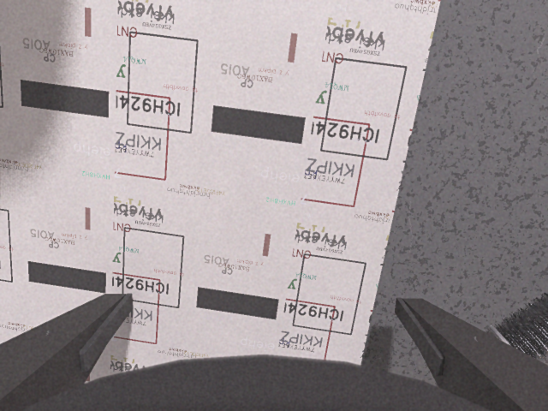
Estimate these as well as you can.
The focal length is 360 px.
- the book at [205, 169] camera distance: 11.1 cm
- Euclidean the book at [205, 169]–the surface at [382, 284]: 8.0 cm
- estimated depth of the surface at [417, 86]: 10.1 cm
